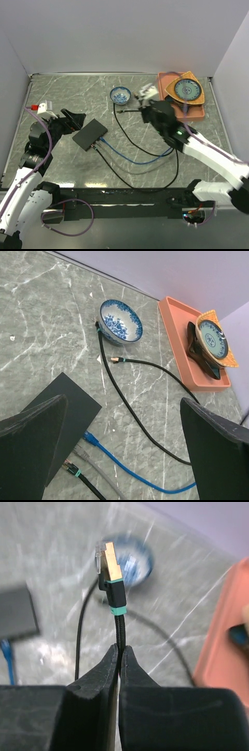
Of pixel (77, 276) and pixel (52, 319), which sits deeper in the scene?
Pixel (77, 276).

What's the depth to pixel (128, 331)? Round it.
0.53 m.

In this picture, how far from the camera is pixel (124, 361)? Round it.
0.50 m.

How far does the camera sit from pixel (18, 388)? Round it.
0.34 m.

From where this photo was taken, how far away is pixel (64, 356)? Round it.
0.42 m.

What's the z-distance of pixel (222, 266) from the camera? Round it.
0.65 m.

